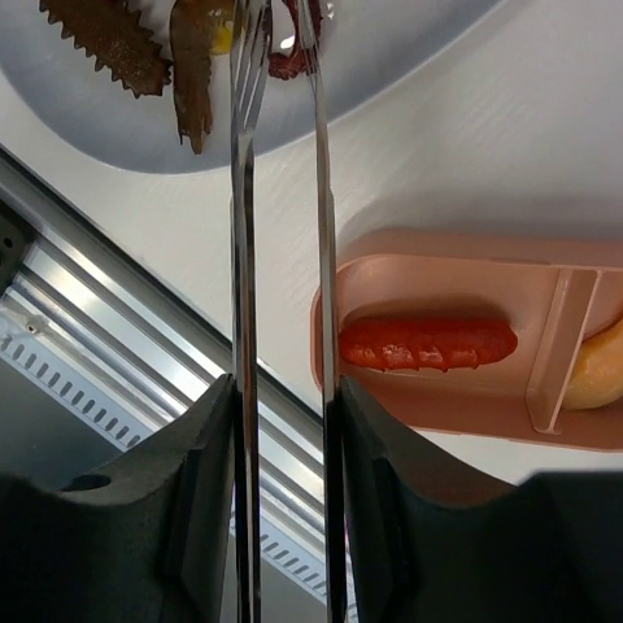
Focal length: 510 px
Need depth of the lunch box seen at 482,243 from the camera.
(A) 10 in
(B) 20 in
(A) 10 in
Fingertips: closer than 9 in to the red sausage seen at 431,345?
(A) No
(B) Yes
(B) Yes
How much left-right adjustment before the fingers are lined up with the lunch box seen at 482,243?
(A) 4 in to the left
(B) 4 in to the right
(B) 4 in to the right
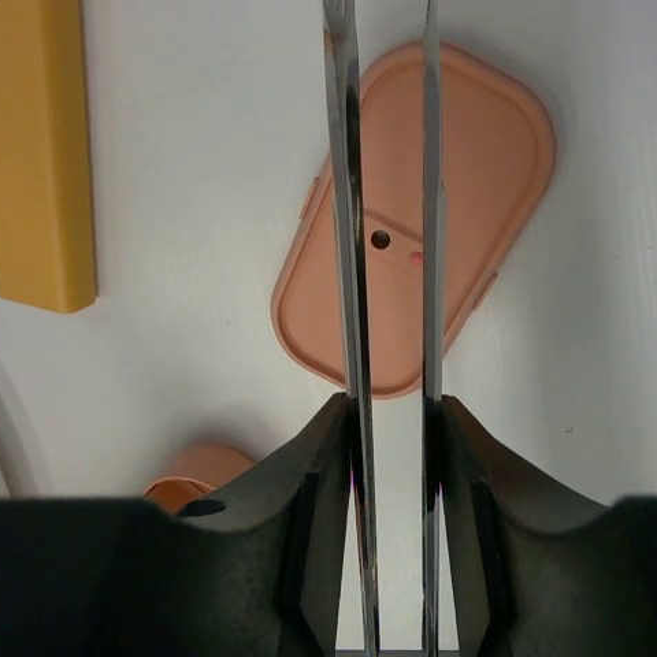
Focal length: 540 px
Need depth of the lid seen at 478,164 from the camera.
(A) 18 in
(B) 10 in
(B) 10 in
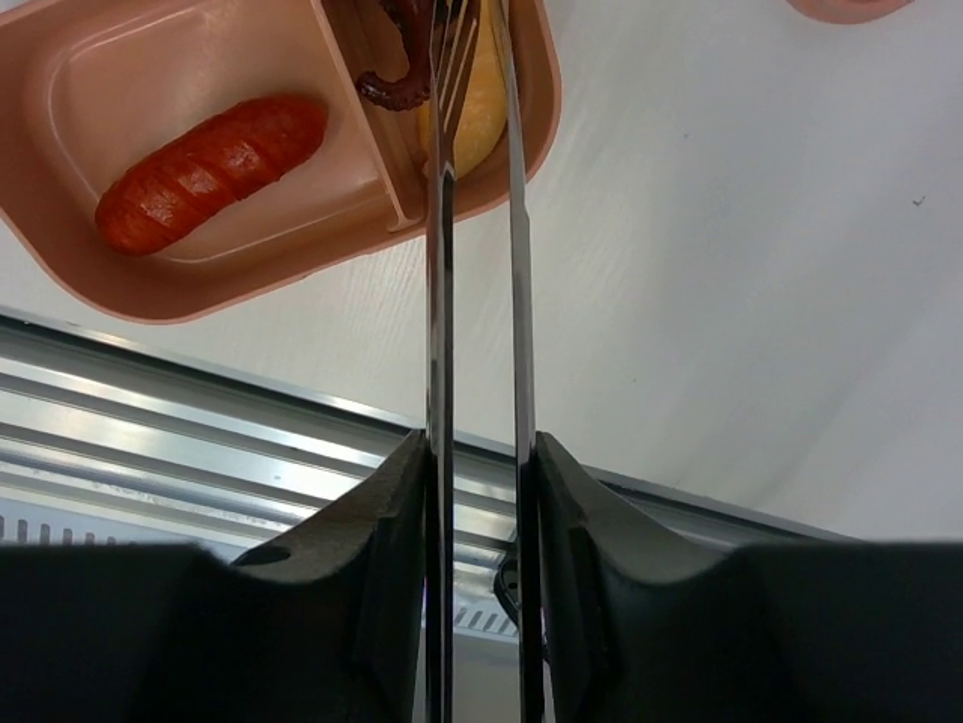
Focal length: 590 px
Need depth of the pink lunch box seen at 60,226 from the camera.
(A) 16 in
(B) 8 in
(B) 8 in
